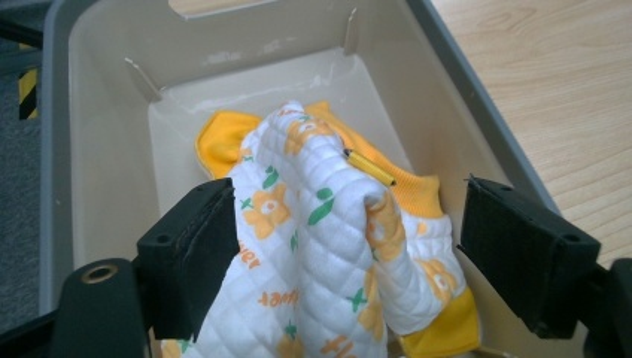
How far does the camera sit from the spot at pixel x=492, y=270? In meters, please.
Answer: 0.086
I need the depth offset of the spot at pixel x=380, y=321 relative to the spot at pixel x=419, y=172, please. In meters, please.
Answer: -0.099
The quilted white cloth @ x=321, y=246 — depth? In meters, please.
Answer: 0.110
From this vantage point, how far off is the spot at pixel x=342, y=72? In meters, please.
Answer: 0.260
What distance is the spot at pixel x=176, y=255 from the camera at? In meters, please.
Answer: 0.065
